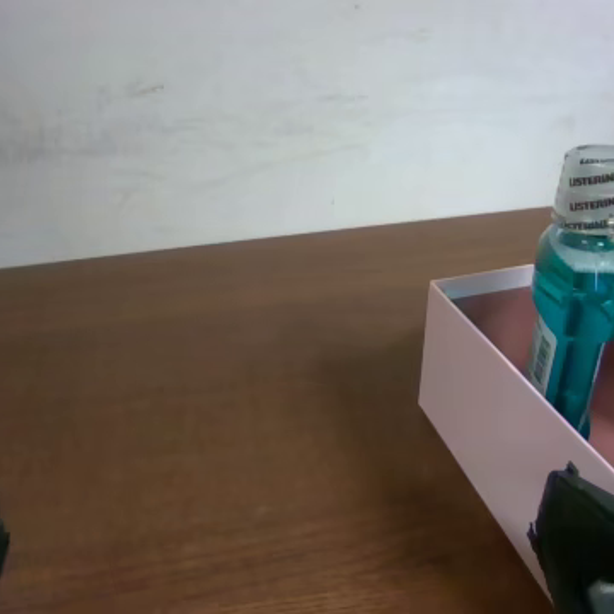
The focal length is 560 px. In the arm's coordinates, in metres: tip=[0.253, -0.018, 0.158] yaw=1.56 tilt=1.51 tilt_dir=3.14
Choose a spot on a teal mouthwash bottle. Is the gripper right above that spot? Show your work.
Teal mouthwash bottle: at (582, 282)
Spot straight below the gripper: below the picture
Offset right in the picture ≈ 0.132 m
Offset up in the picture ≈ 0.149 m
Picture right, in the arm's axes = (cos(yaw), sin(yaw)) = (cos(1.56), sin(1.56)) = (0.011, 1.000)
Picture up, in the arm's axes = (-sin(yaw), cos(yaw)) = (-1.000, 0.011)
Move = offset right × picture right + offset up × picture up = 0.132 × (0.011, 1.000) + 0.149 × (-1.000, 0.011) = (-0.148, 0.134) m
Target = tip + move = (0.253, -0.018) + (-0.148, 0.134) = (0.105, 0.116) m
Distance to move = √((-0.148)² + 0.134²) = 0.200 m
Lined up (within 0.02 m)? 0.200 ≥ 0.02, so no
